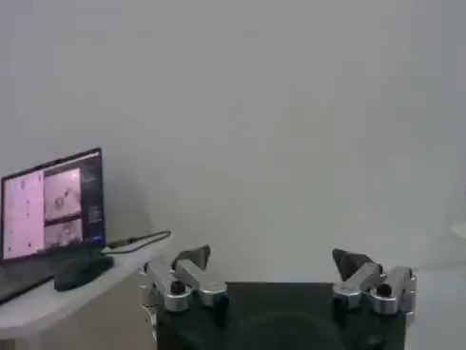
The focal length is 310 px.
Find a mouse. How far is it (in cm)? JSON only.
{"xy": [82, 270], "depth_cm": 51.4}
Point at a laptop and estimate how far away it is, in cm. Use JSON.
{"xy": [52, 201], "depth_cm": 81.4}
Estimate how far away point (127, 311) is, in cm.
92.1
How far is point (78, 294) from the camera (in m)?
0.47
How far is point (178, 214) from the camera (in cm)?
84.2
